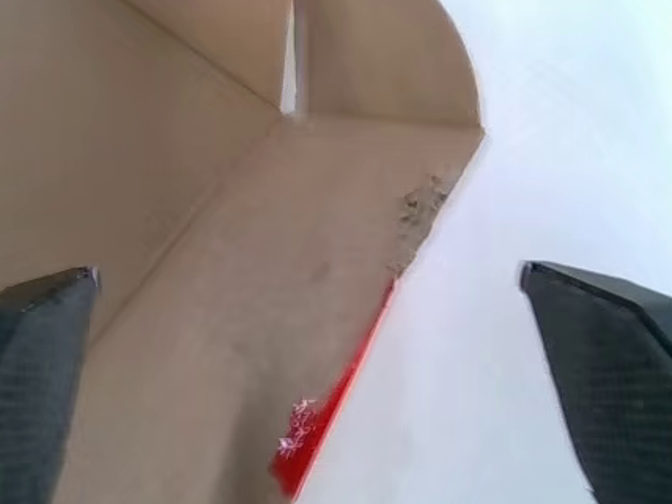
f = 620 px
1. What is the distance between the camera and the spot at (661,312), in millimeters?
around 75 millimeters
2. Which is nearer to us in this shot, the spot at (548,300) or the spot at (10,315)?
the spot at (10,315)
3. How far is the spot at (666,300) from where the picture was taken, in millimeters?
around 78 millimeters
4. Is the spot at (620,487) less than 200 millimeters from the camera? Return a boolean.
true
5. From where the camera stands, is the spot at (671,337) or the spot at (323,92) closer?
the spot at (671,337)
